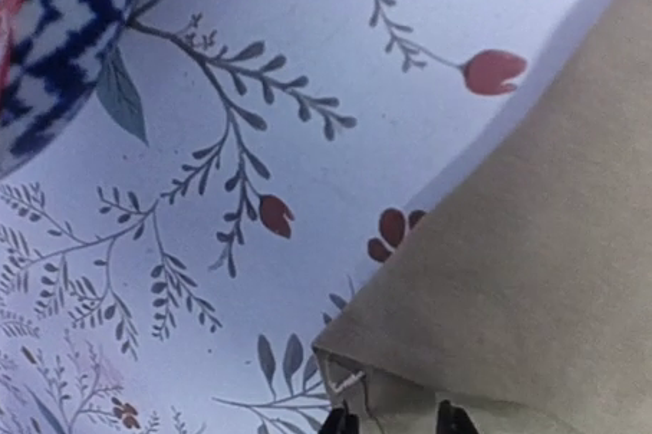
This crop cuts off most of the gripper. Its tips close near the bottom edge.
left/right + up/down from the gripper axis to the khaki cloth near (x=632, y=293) It's 4.7 centimetres right and 2.8 centimetres up.
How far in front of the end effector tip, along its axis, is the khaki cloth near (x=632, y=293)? About 0.8 centimetres.
